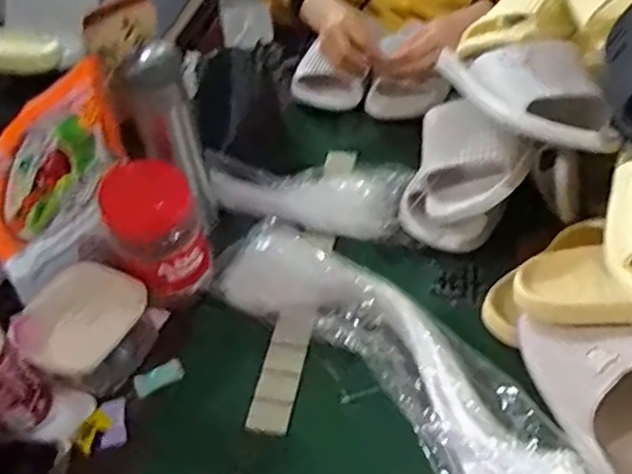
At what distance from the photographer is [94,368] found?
0.57 metres

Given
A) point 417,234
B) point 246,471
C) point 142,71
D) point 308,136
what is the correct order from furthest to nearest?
1. point 308,136
2. point 417,234
3. point 142,71
4. point 246,471

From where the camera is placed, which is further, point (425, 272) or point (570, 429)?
point (425, 272)

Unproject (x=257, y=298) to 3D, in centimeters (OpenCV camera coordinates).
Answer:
(-6.1, 6.3, 65.4)

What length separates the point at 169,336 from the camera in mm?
657

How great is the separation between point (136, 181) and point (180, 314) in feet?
0.48

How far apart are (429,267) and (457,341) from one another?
110 millimetres

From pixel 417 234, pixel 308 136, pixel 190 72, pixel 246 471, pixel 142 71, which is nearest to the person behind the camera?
pixel 246 471

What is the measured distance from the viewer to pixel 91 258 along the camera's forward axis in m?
0.63

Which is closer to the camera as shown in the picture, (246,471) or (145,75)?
(246,471)

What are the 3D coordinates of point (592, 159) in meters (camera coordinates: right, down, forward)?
(0.278, -0.078, 0.625)

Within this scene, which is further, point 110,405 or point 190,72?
point 190,72

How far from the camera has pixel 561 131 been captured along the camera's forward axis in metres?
0.55

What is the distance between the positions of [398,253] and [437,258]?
1.70 inches

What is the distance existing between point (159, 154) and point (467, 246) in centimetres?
34.0

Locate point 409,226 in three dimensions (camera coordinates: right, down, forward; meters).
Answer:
(0.100, -0.011, 0.672)

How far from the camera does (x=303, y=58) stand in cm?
93.9

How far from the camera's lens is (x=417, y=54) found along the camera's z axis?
845 mm

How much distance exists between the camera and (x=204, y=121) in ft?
2.71

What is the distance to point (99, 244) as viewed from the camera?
629mm

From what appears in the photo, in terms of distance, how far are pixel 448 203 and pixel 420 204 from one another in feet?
0.12

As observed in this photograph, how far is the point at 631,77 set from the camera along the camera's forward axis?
0.51 meters

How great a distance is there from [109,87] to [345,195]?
279mm
